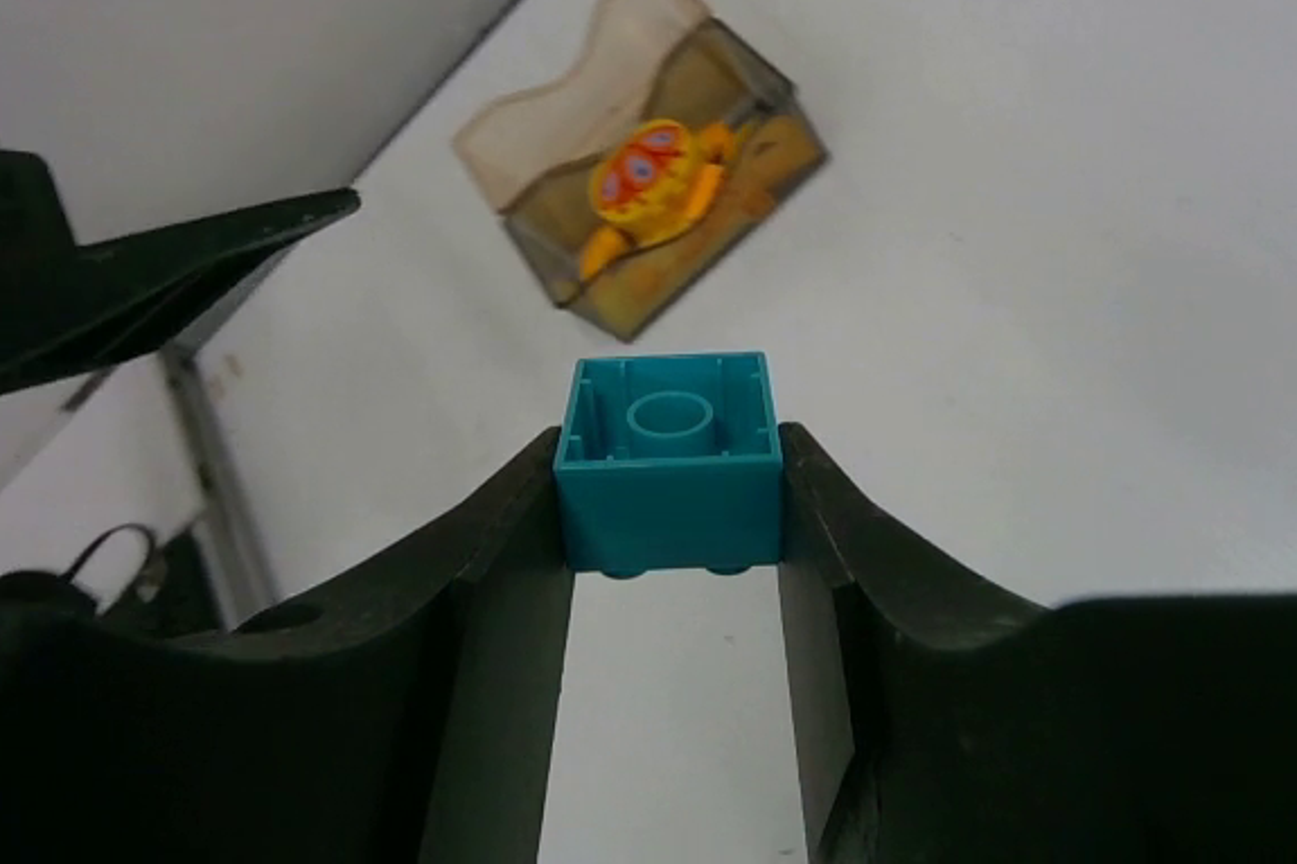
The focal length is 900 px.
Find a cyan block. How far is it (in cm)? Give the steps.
Position in the image: (668, 456)
Endpoints: (555, 470), (780, 460)
Apparent size = √((780 - 555)² + (470 - 460)²) = 225 px
Actual size ≈ 3.1 cm
Depth = focal length · actual size / apparent size = 900 · 3.1 / 225 = 12.4 cm
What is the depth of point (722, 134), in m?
0.512
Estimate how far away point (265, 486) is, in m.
0.593
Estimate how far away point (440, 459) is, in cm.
52.8
